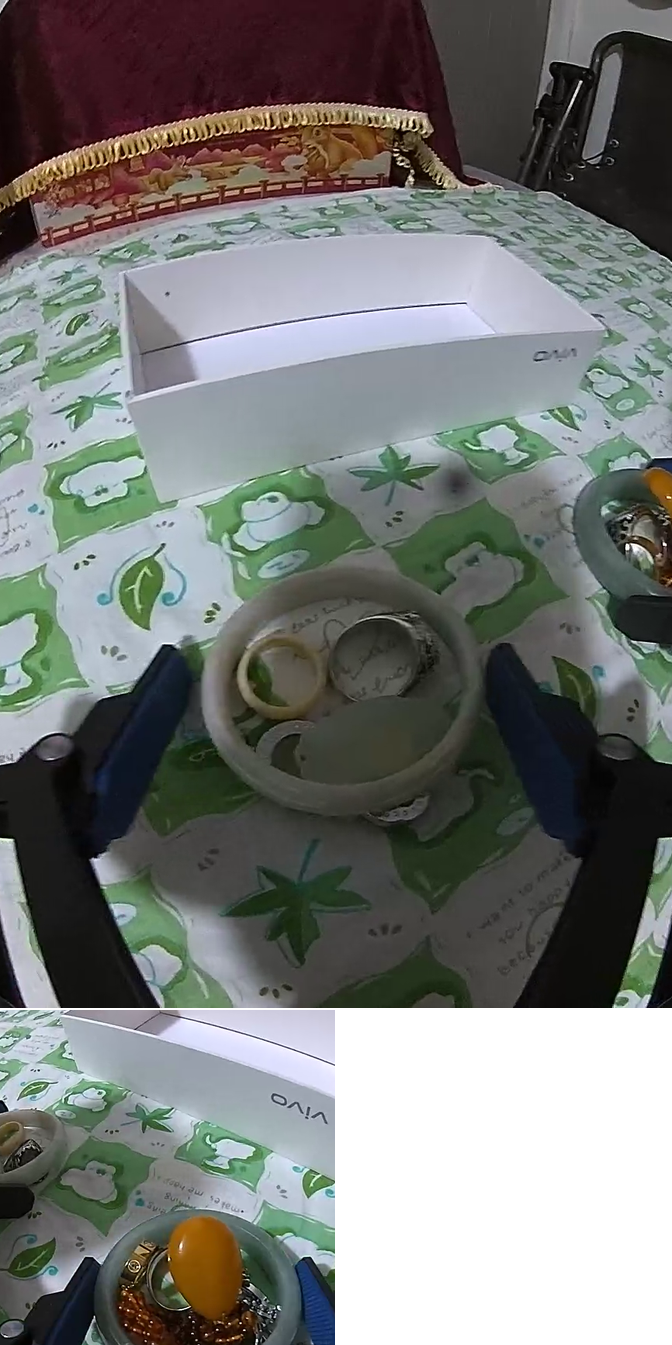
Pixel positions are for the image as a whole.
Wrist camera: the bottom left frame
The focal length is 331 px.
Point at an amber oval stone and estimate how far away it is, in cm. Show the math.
Position in the image: (206, 1275)
Opposite edges: (173, 1280), (241, 1254)
Apparent size = sqrt((241 - 173)^2 + (1280 - 1254)^2) = 73 px
Actual size ≈ 2.2 cm
Depth = focal length * actual size / apparent size = 331 * 2.2 / 73 = 10.0 cm
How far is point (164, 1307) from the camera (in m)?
0.100
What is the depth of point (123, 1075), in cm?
18.6
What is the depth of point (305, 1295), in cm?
10.0
